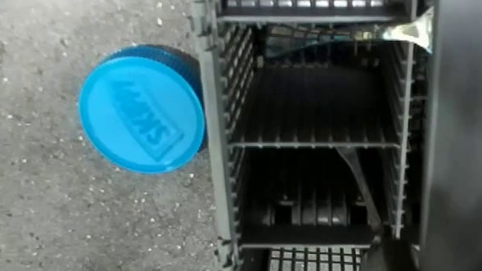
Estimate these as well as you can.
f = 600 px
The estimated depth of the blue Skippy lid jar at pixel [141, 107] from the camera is 13.2 in.
